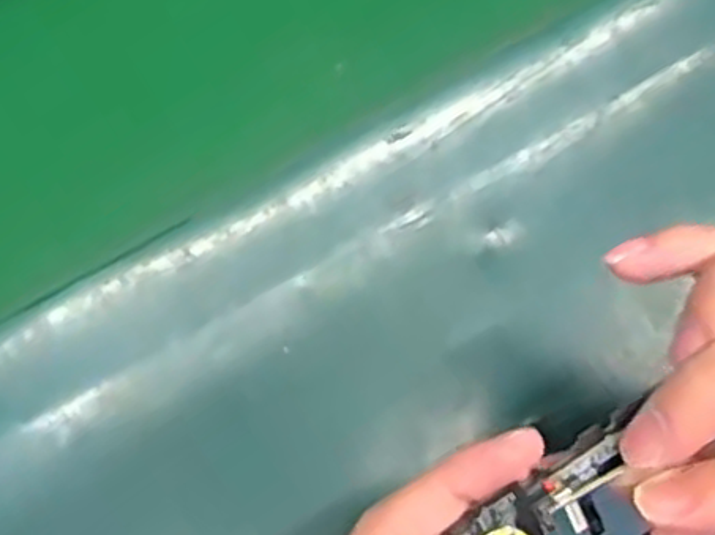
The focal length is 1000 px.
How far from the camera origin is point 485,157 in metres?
0.398

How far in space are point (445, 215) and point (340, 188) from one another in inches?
1.65

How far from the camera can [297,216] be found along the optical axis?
0.379 meters

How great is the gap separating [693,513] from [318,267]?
6.74 inches

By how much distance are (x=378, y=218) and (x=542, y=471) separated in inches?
5.83

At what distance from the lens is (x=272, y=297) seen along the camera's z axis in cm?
37.5

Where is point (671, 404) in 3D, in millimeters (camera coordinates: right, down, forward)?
(77, 34, 251)

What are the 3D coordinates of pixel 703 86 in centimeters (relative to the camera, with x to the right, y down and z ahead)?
(13.7, -7.1, 41.8)

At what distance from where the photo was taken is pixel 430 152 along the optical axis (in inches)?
15.49

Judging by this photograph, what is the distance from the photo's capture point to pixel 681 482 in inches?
10.08

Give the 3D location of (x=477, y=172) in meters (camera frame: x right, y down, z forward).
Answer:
(0.046, -0.036, 0.396)

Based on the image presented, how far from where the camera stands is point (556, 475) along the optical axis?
0.862ft

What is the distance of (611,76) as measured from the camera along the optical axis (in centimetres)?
41.4

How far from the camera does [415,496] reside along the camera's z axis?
0.823ft

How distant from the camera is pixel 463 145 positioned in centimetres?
39.7
